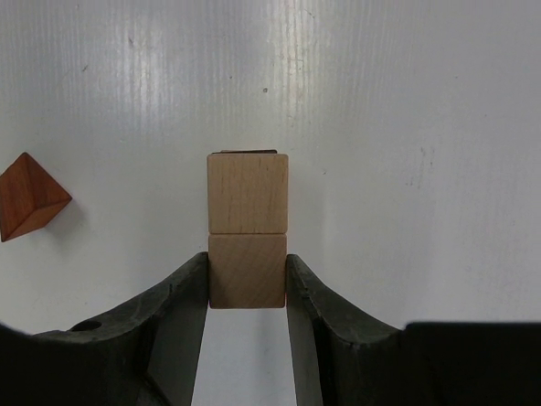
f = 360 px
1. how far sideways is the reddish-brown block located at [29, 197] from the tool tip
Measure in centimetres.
12.6 centimetres left.
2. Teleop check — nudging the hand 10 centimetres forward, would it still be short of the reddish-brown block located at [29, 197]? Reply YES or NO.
NO.
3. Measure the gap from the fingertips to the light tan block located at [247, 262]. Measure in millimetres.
12 millimetres.
